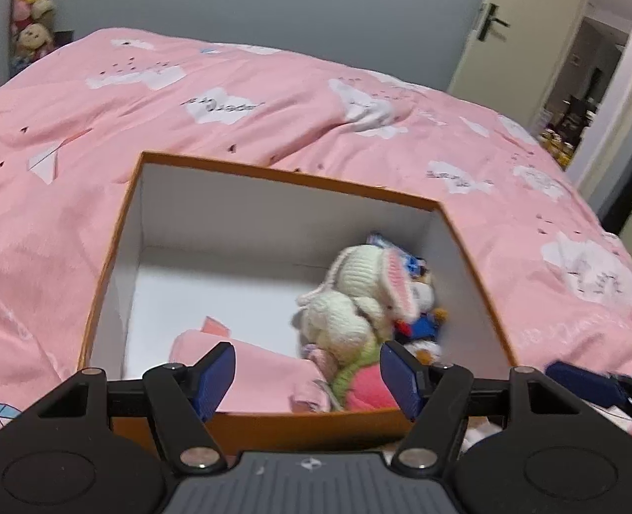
distance the plain pink pouch at (259, 377) to the orange box at (259, 422) (centimetres):
9
distance the point at (457, 182) to the bed cover at (60, 167) (centimetres):
71
distance the point at (454, 292) to the point at (87, 59) (centimetres):
94
